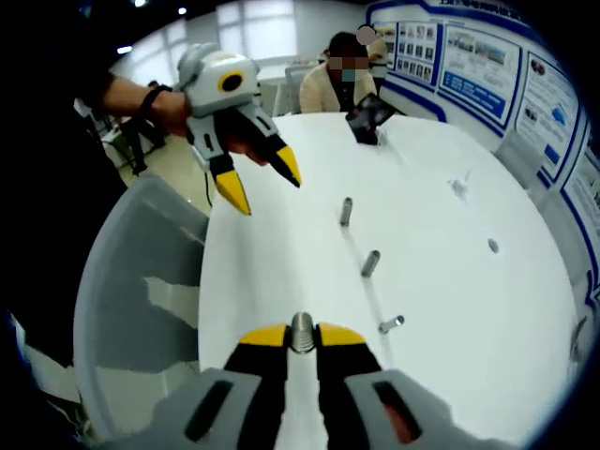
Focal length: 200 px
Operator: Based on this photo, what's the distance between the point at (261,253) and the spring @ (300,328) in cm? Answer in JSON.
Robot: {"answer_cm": 20.8}
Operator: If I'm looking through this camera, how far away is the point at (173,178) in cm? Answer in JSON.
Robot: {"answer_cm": 185.5}
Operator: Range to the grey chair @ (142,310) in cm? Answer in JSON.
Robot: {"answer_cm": 20.6}
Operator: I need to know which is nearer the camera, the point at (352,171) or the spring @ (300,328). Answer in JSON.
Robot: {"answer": "spring @ (300,328)"}
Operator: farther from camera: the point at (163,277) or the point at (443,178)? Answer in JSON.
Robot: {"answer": "point at (443,178)"}
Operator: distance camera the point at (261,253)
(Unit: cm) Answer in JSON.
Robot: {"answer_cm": 30.6}
